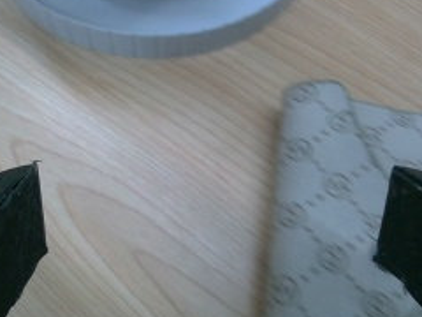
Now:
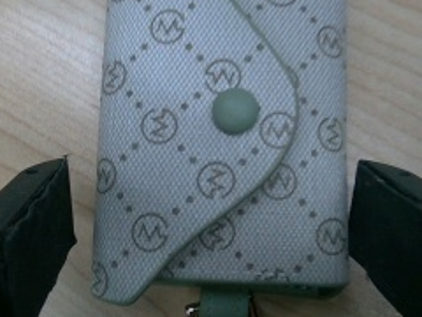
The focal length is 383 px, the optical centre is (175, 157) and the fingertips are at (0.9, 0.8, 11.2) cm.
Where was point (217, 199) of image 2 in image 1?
out of view
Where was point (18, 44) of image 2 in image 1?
[191, 171]
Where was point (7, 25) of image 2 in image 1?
[182, 154]
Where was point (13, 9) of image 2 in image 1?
[188, 144]
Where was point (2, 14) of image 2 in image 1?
[179, 146]
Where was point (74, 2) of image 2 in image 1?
[238, 148]
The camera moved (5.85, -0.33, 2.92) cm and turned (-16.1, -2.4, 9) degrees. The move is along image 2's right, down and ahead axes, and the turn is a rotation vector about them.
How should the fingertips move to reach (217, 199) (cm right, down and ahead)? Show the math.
Match in image 1: out of view, so can't triangulate
Estimated depth ~ 8.4 cm
Right of the camera = (x - centre x) * depth / focal length = (217 - 175) * 8.4 / 383 = 0.9 cm
Down from the camera = (y - centre y) * depth / focal length = (199 - 157) * 8.4 / 383 = 0.9 cm
From the fingertips = (right, down, depth) - fingertips = (0.9, 0.9, 8.4) - (0.9, 0.8, 11.2) = (0.0, 0.1, -2.8) cm
Between the fingers? maybe
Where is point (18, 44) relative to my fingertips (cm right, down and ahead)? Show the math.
Match in image 1: (191, 171)
Lens distortion: small
Corrected for the turn = (191, 171) rotated by (16.1, 2.4, -9) degrees = (201, 58)
Disparity in x = 201 - 18 = 183 px
Pixels from centre = 201 - 175 = 26 px
Depth = (focal length * move right - pixels from centre * move ahead) / disparity = (383 * 5.85 - 26 * 2.92) / 183 = (2240.55 - 75.92) / 183 = 2164.63 / 183 = 11.8 cm
Right of the camera = (x - centre x) * depth / focal length = (18 - 175) * 11.8 / 383 = -4.8 cm
Down from the camera = (y - centre y) * depth / focal length = (44 - 157) * 11.8 / 383 = -3.5 cm
From the fingertips = (right, down, depth) - fingertips = (-4.8, -3.5, 11.8) - (0.9, 0.8, 11.2) = (-5.7, -4.3, 0.6) cm
Between the fingers? no
